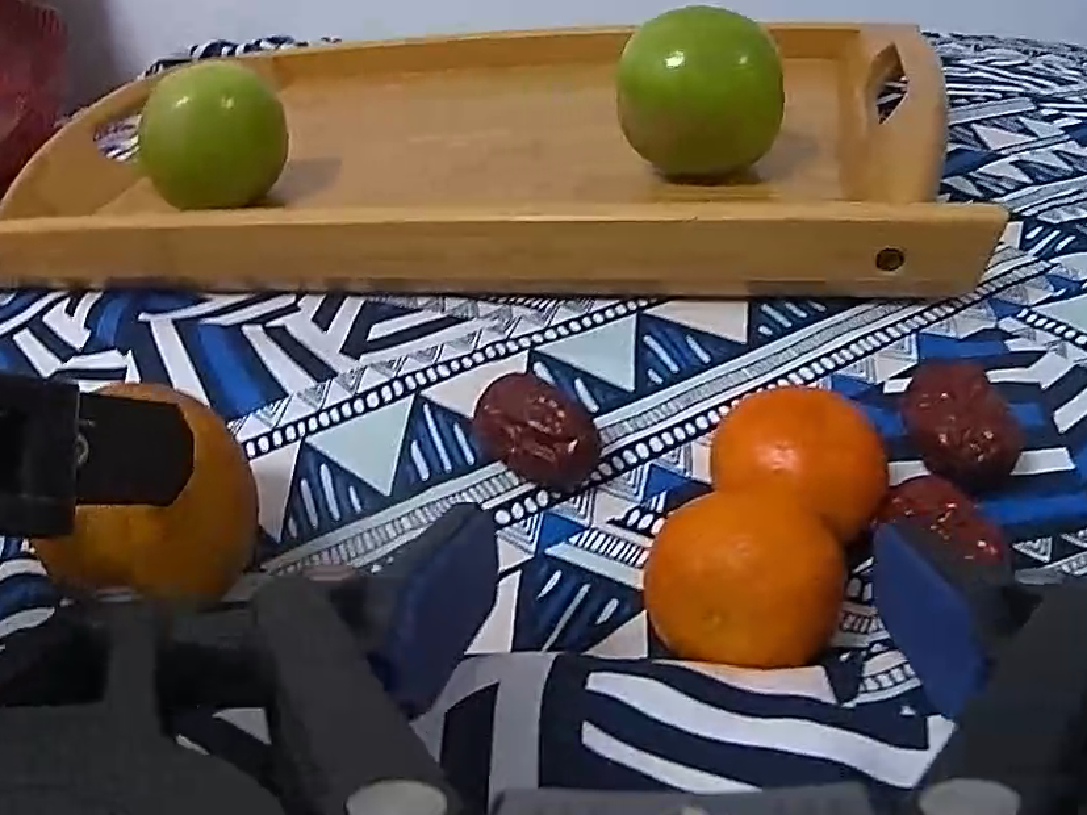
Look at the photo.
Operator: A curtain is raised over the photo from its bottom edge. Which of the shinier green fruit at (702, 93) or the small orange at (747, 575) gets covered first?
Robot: the small orange
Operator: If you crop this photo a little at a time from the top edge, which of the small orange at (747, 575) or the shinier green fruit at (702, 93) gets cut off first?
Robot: the shinier green fruit
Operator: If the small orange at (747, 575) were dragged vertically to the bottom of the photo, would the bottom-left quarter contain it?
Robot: no
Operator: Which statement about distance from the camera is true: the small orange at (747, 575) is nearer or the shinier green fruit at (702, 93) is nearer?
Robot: the small orange is nearer
